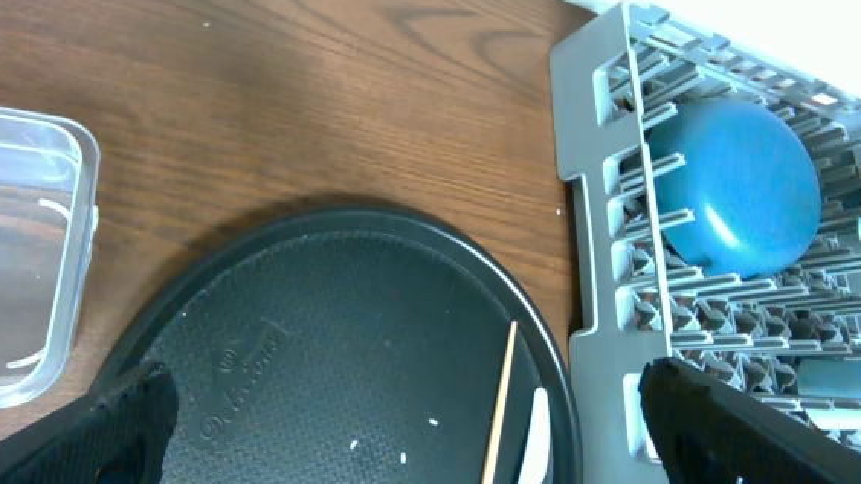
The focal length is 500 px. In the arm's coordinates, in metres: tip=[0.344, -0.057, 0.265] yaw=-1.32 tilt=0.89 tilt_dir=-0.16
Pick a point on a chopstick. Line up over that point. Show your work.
Chopstick: pixel (510, 341)
Going straight down, the gripper lands at: (225, 379)
Error right in the picture ≈ 0.226 m
Error up in the picture ≈ 0.034 m
Picture right, in the arm's axes = (cos(yaw), sin(yaw)) = (cos(-1.32), sin(-1.32)) = (0.248, -0.969)
Picture up, in the arm's axes = (-sin(yaw), cos(yaw)) = (0.969, 0.248)
Move = error right × picture right + error up × picture up = 0.226 × (0.248, -0.969) + 0.034 × (0.969, 0.248) = (0.089, -0.211) m
New position = tip + move = (0.344, -0.057) + (0.089, -0.211) = (0.433, -0.268) m
Distance to move = √(0.089² + (-0.211)²) = 0.229 m
Lined up already (within 0.02 m)? 0.229 ≥ 0.02, so no
